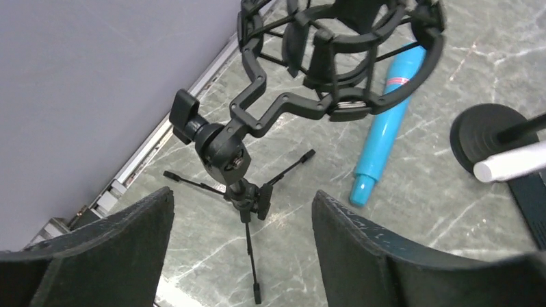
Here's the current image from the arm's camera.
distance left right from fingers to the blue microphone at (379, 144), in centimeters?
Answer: 16.2 cm right
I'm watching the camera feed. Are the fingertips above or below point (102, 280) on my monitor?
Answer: above
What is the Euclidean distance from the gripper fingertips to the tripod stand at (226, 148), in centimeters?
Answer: 3.9 cm
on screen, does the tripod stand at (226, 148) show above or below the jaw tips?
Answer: above
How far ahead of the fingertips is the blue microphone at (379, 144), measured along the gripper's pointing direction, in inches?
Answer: 6.8 in
